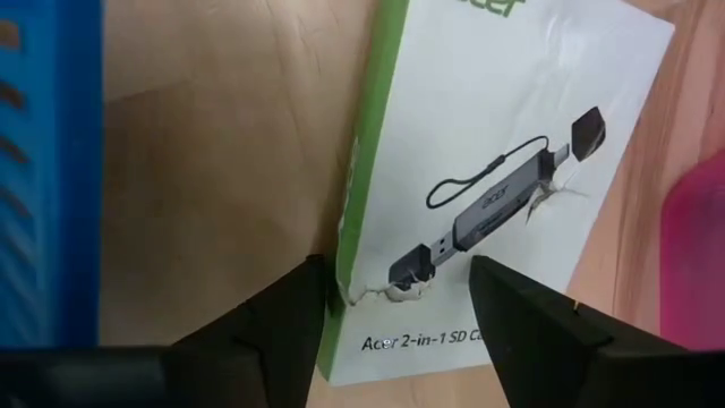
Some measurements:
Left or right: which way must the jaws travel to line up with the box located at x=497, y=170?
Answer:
Right
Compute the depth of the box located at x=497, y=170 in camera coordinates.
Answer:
10 centimeters
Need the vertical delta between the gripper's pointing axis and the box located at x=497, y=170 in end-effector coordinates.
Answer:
Up: 3 centimeters
